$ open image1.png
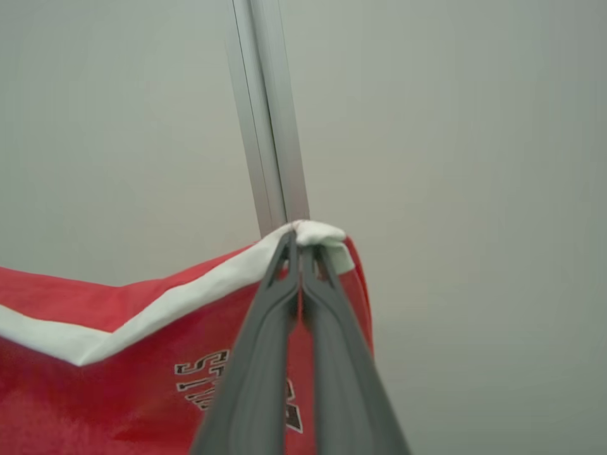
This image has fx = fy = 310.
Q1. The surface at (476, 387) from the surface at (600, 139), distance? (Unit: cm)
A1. 31.0 centimeters

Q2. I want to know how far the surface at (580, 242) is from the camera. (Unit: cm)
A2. 31.9 centimeters

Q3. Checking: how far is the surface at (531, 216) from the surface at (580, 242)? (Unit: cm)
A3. 6.0 centimeters

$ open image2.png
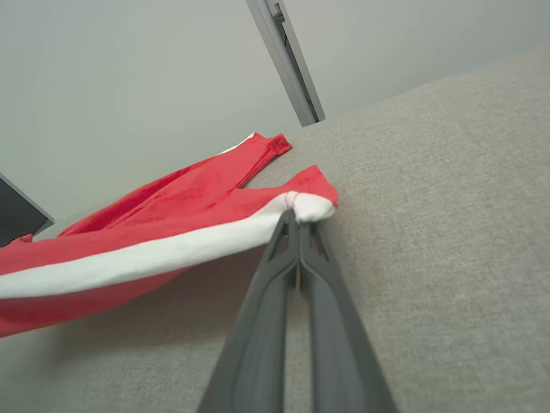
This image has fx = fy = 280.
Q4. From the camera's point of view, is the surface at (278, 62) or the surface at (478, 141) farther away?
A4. the surface at (278, 62)

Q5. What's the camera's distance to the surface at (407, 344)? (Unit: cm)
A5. 12.1 centimeters

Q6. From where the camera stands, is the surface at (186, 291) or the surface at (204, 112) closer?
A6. the surface at (186, 291)

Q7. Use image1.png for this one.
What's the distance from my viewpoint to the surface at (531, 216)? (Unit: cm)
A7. 32.3 centimeters

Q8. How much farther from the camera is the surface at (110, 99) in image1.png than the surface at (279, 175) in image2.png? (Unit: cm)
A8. 9.9 centimeters

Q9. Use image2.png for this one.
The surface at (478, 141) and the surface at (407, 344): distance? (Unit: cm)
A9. 16.3 centimeters

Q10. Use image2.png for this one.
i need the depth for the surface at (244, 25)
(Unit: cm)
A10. 56.0 centimeters

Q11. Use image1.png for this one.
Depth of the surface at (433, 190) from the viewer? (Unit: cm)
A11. 33.6 centimeters

